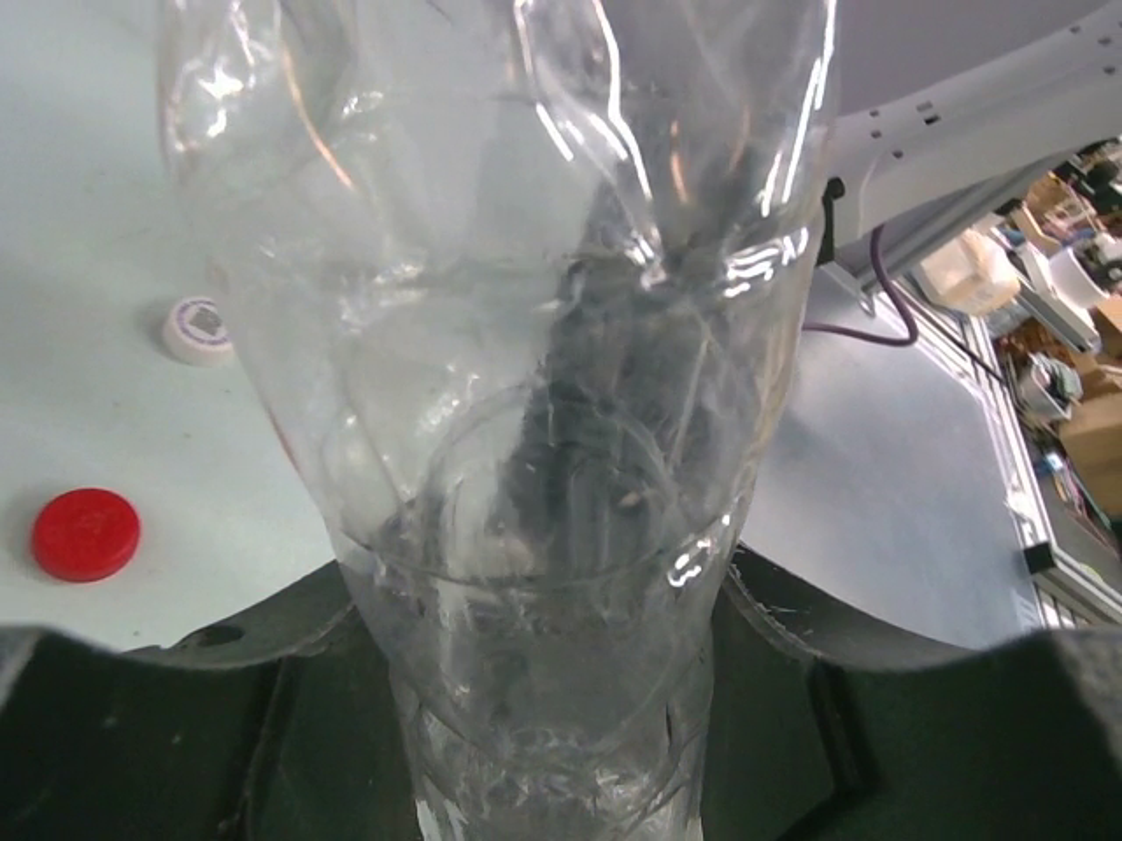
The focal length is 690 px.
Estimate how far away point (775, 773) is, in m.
0.070
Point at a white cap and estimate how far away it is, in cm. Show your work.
Position in the image: (197, 337)
Opposite edges: (182, 300), (206, 365)
Size in pixels = √((206 - 182)² + (365 - 300)²) = 69 px
Real size ≈ 3.1 cm
Distance from the camera = focal length · real size / size in pixels = 690 · 3.1 / 69 = 31.0 cm
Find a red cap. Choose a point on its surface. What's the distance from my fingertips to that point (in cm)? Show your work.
Where the fingertips would meet: pixel (558, 507), depth ≈ 14.9 cm
Red cap: pixel (88, 530), depth ≈ 23.3 cm
Forward = object depth - fingertip depth = 23.3 - 14.9 = 8.4 cm
Right of the fingertips ≈ -16.3 cm
Down from the fingertips ≈ 1.8 cm
Total distance = √(forward² + right² + down²) = √(8.4² + (-16.3)² + 1.8²) = 18.4 cm
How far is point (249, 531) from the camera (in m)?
0.273
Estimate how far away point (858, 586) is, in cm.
49.1
